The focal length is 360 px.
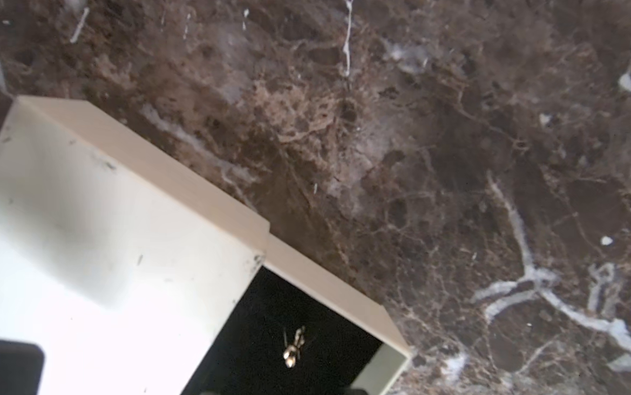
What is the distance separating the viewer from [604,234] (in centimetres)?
15.7

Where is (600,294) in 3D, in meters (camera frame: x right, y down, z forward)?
(0.118, 0.038, 0.162)

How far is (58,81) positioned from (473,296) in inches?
7.02

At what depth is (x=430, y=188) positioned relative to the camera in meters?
0.145

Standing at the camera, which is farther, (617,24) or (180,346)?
(617,24)

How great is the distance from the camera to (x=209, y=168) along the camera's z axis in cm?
13.4

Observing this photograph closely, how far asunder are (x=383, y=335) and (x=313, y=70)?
8.8cm

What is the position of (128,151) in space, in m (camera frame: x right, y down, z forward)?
(-0.058, -0.013, 0.107)

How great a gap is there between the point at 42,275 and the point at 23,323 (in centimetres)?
1.6

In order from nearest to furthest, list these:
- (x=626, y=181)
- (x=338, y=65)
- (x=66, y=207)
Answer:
(x=66, y=207) → (x=338, y=65) → (x=626, y=181)

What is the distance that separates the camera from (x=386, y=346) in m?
0.135

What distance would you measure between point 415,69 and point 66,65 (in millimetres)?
125

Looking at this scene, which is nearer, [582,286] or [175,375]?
[175,375]

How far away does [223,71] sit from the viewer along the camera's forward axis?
128 mm

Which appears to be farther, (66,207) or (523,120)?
(523,120)

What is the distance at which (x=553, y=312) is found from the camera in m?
0.161

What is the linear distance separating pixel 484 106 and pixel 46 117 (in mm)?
144

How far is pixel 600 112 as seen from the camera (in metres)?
0.146

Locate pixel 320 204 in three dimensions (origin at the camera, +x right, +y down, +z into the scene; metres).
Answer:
(0.001, 0.003, 0.142)

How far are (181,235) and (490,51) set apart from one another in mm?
122

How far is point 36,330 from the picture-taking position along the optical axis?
0.101 m

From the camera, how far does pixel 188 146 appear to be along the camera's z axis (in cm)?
13.2

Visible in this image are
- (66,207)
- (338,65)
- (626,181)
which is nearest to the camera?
(66,207)
